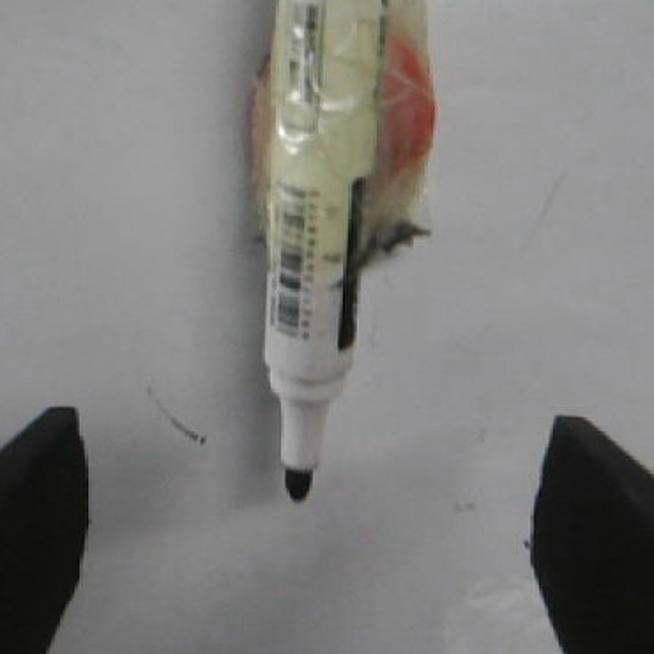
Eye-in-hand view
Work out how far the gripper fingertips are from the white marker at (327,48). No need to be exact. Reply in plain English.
Roughly 6 centimetres.

